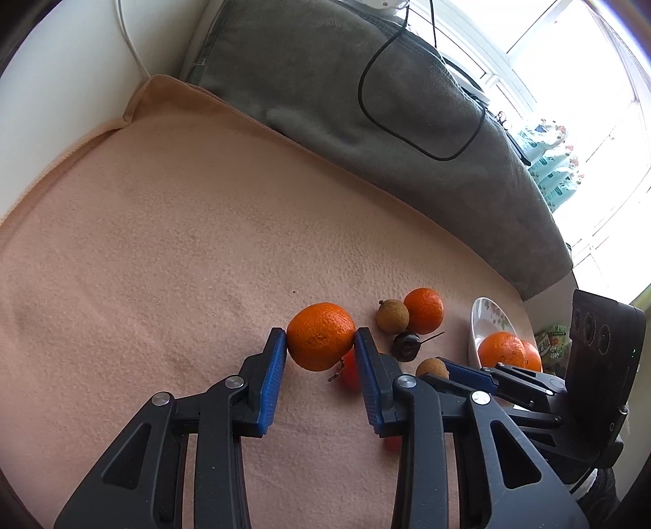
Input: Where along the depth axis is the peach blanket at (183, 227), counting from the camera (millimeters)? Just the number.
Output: 151
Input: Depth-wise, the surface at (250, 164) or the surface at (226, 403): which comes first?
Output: surface at (226, 403)
